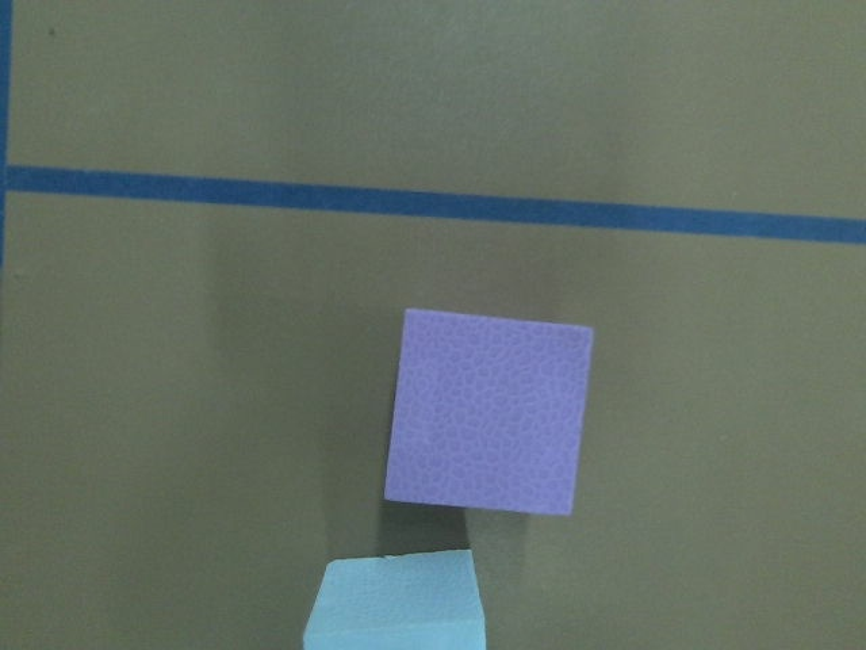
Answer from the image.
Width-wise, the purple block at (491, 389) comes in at 6.0 centimetres.
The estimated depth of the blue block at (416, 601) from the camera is 21.7 centimetres.
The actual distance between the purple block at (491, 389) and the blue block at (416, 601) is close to 8.2 centimetres.
